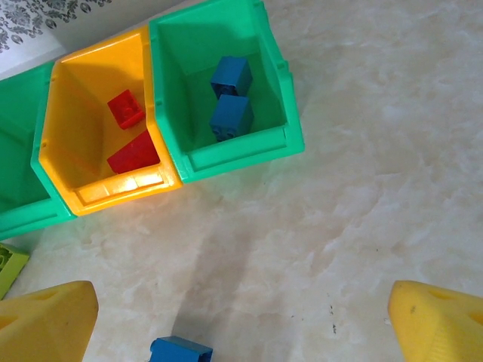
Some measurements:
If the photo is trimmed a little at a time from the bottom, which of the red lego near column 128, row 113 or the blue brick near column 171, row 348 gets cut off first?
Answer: The blue brick.
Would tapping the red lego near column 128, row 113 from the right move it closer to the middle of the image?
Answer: No.
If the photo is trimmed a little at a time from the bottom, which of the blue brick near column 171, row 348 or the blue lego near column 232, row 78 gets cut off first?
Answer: The blue brick.
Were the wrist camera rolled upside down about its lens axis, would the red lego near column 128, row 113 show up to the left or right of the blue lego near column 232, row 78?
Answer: Right.
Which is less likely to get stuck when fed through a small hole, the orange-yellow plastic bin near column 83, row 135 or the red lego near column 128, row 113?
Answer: The red lego.
